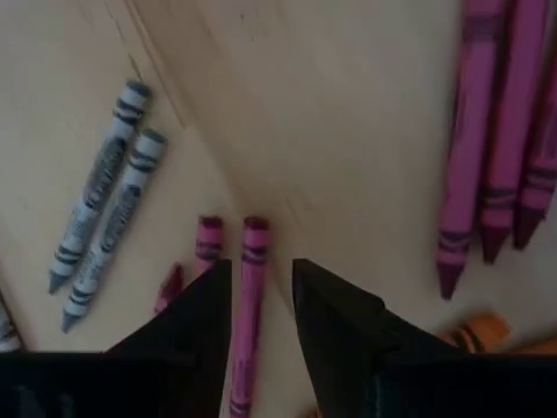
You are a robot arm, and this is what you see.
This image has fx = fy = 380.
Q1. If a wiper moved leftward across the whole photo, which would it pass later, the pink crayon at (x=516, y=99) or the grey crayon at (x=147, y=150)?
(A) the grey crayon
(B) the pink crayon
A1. A

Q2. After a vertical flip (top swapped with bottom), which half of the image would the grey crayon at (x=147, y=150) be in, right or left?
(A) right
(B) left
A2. B

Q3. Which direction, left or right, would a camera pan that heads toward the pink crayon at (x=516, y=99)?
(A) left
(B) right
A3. B

